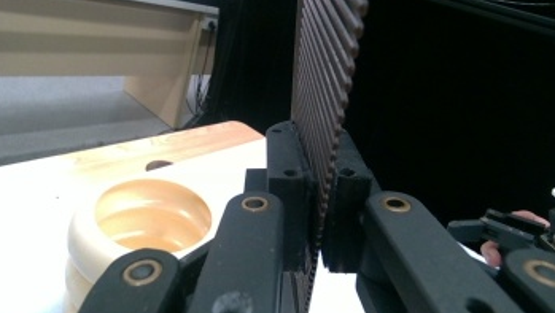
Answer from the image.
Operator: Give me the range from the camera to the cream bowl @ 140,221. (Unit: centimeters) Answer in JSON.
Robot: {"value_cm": 26}
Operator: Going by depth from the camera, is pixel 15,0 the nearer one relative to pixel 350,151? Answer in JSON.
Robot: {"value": false}
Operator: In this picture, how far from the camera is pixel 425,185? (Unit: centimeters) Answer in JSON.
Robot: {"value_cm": 119}
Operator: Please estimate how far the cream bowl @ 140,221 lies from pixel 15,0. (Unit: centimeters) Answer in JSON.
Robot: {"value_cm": 135}
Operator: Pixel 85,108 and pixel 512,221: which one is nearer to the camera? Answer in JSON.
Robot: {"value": "pixel 512,221"}
